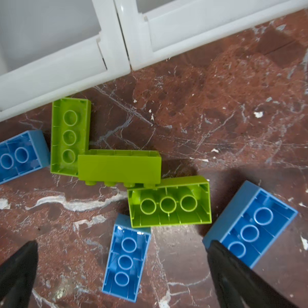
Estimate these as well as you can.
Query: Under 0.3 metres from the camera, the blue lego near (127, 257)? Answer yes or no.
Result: Yes
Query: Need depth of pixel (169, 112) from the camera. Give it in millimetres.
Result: Approximately 155 millimetres
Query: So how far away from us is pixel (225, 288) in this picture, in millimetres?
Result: Approximately 88 millimetres
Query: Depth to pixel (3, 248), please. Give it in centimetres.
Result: Approximately 16.4 centimetres
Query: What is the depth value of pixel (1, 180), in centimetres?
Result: Approximately 13.6 centimetres
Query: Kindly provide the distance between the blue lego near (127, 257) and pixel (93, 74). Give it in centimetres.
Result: Approximately 14.4 centimetres
